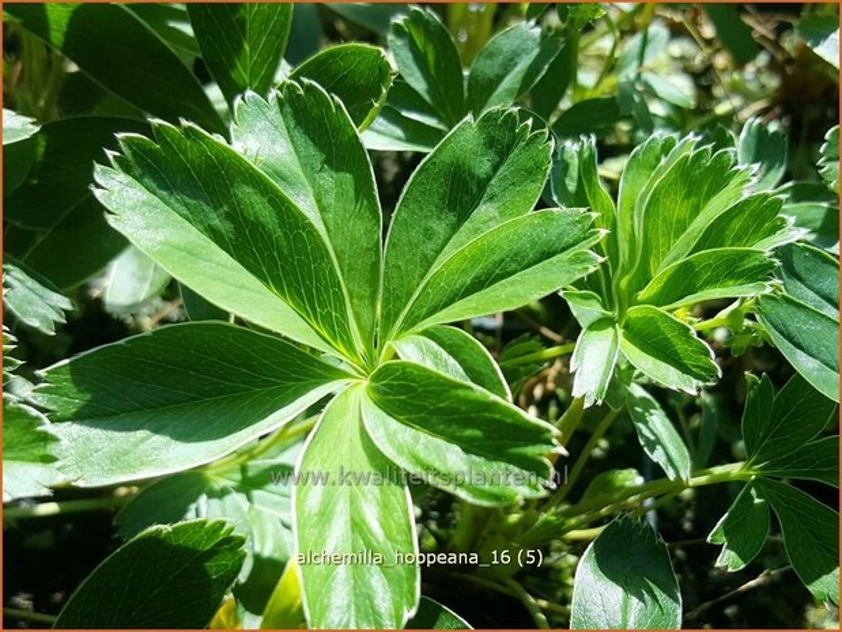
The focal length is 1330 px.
**Question:** How far off is the green leaflet at (182, 413) from whoever took this picture?
**Answer:** around 13.5 cm

**Question:** Tell me the distance from the viewpoint to the shaded leaf at (455, 356).
**Answer:** around 13.3 cm

**Question:** I'd like the distance from the camera to point (221, 6).
**Answer:** around 16.5 cm

